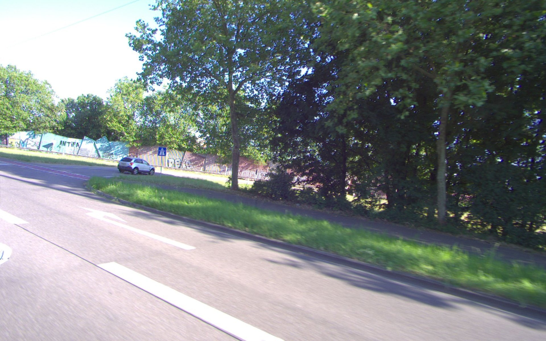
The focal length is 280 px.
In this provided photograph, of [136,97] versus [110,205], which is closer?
[110,205]

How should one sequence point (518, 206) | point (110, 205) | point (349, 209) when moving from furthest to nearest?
point (349, 209)
point (518, 206)
point (110, 205)

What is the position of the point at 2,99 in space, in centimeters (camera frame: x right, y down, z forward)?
(-5980, -1662, 6166)

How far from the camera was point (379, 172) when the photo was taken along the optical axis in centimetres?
1331

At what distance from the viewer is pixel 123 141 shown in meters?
60.0

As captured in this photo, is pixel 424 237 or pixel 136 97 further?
pixel 136 97

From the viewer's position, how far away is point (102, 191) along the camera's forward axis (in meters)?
11.8

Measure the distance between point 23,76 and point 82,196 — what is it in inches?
2943

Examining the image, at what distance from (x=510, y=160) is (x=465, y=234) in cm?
338

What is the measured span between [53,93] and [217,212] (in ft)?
278

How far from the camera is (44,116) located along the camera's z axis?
65.7 meters

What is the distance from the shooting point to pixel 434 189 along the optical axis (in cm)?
1248

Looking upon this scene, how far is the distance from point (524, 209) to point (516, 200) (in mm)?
390

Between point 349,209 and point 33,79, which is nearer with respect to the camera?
point 349,209

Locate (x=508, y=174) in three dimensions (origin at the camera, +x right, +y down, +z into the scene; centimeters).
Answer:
(860, -13, 1031)

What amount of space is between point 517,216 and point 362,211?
6295 mm

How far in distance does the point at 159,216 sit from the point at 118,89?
60924 mm

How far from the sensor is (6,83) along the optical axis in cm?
6180

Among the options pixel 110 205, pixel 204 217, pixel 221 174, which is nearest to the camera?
pixel 204 217

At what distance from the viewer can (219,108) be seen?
1986cm

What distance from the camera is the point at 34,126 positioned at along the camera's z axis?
64825mm

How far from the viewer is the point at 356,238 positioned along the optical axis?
7210 millimetres

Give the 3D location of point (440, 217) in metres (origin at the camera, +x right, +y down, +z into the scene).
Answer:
(6.95, 1.59, 11.75)
